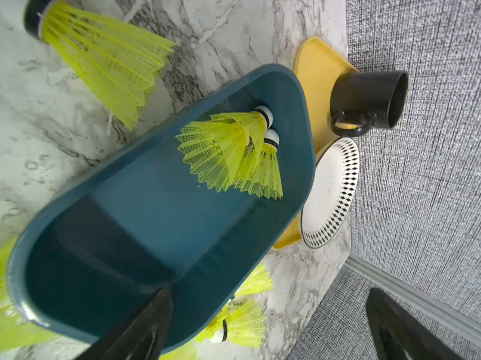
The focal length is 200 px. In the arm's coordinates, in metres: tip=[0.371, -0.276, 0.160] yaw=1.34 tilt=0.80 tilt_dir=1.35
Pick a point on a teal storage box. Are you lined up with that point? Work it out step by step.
Teal storage box: at (136, 231)
Where the gripper would land if lowered vertically: (153, 192)
Gap right in the image: about -0.023 m
Gap up in the image: about -0.030 m
Image right, in the arm's axes = (cos(yaw), sin(yaw)) = (cos(1.34), sin(1.34)) = (0.229, 0.973)
Image up, in the arm's axes = (-sin(yaw), cos(yaw)) = (-0.973, 0.229)
Move = gap right * image right + gap up * image up = -0.023 * (0.229, 0.973) + (-0.030) * (-0.973, 0.229) = (0.024, -0.029) m
New position = tip + move = (0.371, -0.276) + (0.024, -0.029) = (0.395, -0.305) m
Distance to move = sqrt(0.024^2 + (-0.029)^2) = 0.038 m
Lined up (within 0.02 m)? 0.038 >= 0.02, so no
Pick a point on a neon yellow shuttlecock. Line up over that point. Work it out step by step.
Neon yellow shuttlecock: at (258, 283)
Where the gripper would land if lowered vertically: (153, 192)
Gap right in the image: about 0.083 m
Gap up in the image: about -0.146 m
Image right, in the arm's axes = (cos(yaw), sin(yaw)) = (cos(1.34), sin(1.34)) = (0.229, 0.973)
Image up, in the arm's axes = (-sin(yaw), cos(yaw)) = (-0.973, 0.229)
Move = gap right * image right + gap up * image up = 0.083 * (0.229, 0.973) + (-0.146) * (-0.973, 0.229) = (0.161, 0.047) m
New position = tip + move = (0.371, -0.276) + (0.161, 0.047) = (0.532, -0.229) m
Distance to move = sqrt(0.161^2 + 0.047^2) = 0.168 m
Lined up already (within 0.02 m)? 0.168 >= 0.02, so no
